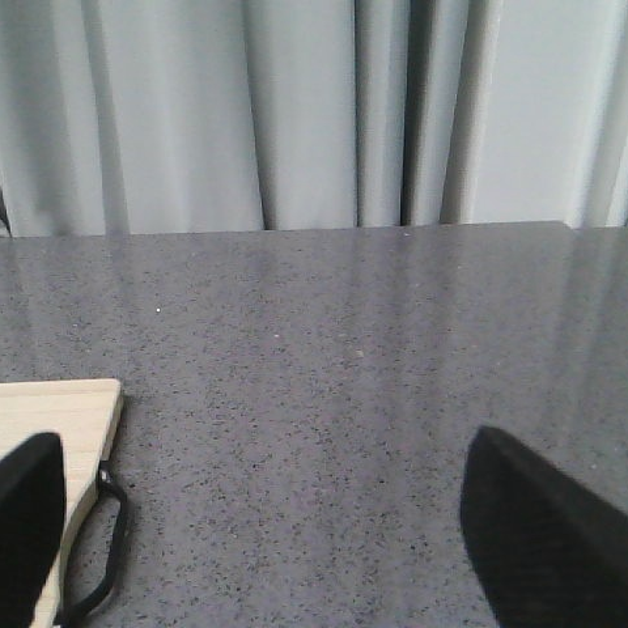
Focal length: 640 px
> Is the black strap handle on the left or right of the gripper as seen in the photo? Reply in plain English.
It's left for the black strap handle.
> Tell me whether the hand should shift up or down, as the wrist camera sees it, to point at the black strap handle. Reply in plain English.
The answer is down.
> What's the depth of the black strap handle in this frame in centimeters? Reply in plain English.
That's 31.3 centimetres.
